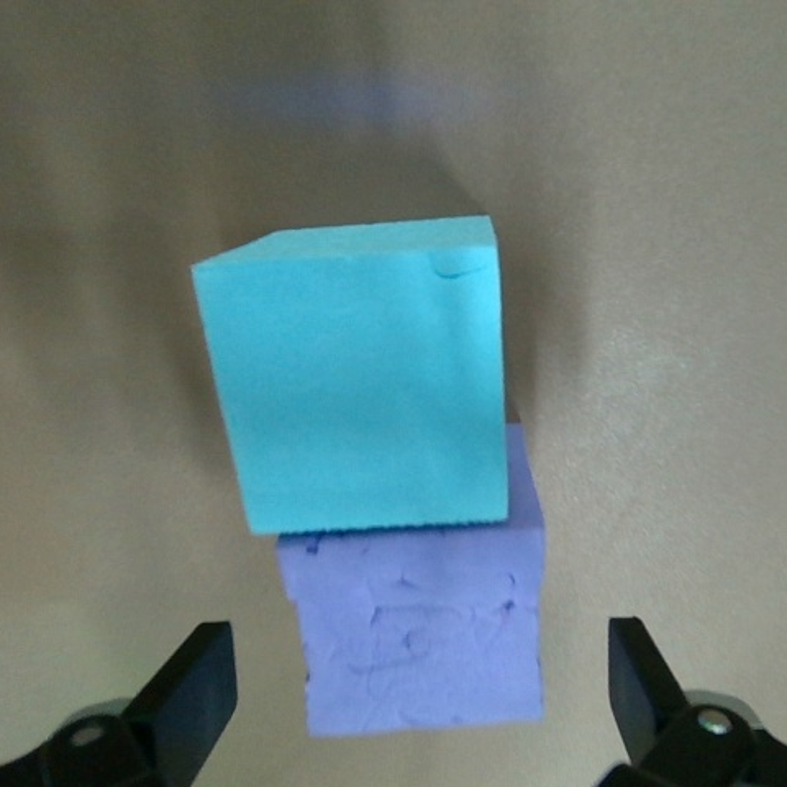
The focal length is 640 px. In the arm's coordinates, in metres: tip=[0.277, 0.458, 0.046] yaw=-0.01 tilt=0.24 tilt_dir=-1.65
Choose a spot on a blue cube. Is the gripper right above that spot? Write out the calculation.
Blue cube: at (354, 377)
Spot straight below the gripper: (422, 627)
Offset right in the image: about -0.011 m
Offset up in the image: about 0.071 m
Image right, in the arm's axes = (cos(yaw), sin(yaw)) = (cos(-0.01), sin(-0.01)) = (1.000, -0.010)
Image up, in the arm's axes = (-sin(yaw), cos(yaw)) = (0.010, 1.000)
Move = offset right * image right + offset up * image up = -0.011 * (1.000, -0.010) + 0.071 * (0.010, 1.000) = (-0.010, 0.071) m
Target = tip + move = (0.277, 0.458) + (-0.010, 0.071) = (0.267, 0.529) m
Length of the move = sqrt((-0.010)^2 + 0.071^2) = 0.072 m
Lined up (within 0.02 m)? 0.072 >= 0.02, so no
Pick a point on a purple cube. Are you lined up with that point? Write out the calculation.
Purple cube: at (417, 622)
Spot straight below the gripper: (422, 627)
Offset right in the image: about 0.000 m
Offset up in the image: about 0.010 m
Image right, in the arm's axes = (cos(yaw), sin(yaw)) = (cos(-0.01), sin(-0.01)) = (1.000, -0.010)
Image up, in the arm's axes = (-sin(yaw), cos(yaw)) = (0.010, 1.000)
Move = offset right * image right + offset up * image up = 0.000 * (1.000, -0.010) + 0.010 * (0.010, 1.000) = (0.000, 0.010) m
Target = tip + move = (0.277, 0.458) + (0.000, 0.010) = (0.277, 0.468) m
Length of the move = sqrt(0.000^2 + 0.010^2) = 0.010 m
Lined up (within 0.02 m)? 0.010 < 0.02, so yes
